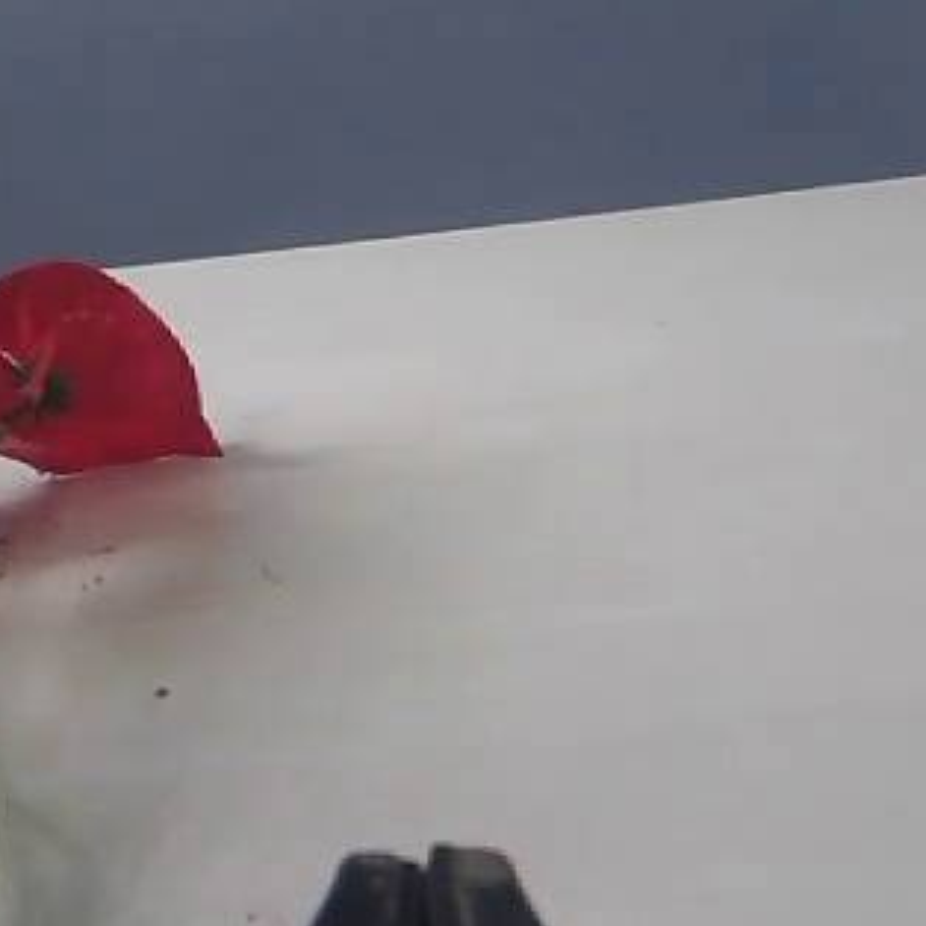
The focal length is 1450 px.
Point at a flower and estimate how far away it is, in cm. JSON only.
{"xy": [119, 393], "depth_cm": 52.5}
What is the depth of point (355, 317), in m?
0.656
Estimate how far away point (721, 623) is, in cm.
45.0
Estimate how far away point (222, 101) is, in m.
0.916
